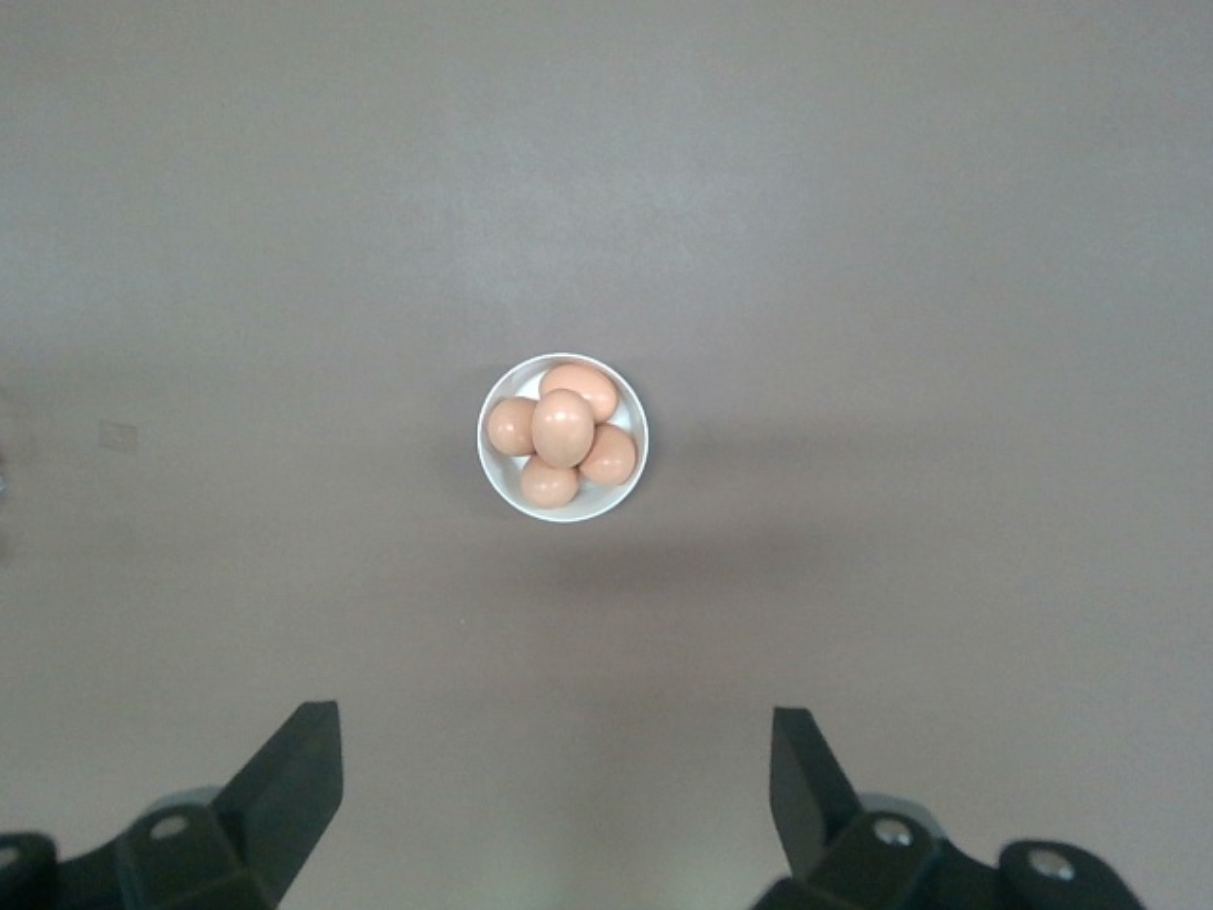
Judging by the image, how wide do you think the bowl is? 12.1 cm
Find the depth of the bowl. 52.8 cm
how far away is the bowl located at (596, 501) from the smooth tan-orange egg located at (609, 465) 3.3 cm
